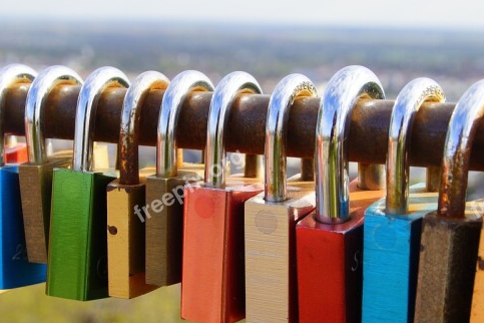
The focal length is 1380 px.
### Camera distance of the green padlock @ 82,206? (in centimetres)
It's roughly 40.4 centimetres from the lens.

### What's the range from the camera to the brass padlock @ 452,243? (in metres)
0.346 metres, roughly.

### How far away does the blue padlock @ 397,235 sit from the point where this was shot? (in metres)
Approximately 0.356 metres.

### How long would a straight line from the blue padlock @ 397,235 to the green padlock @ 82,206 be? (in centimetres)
About 9.9 centimetres apart.

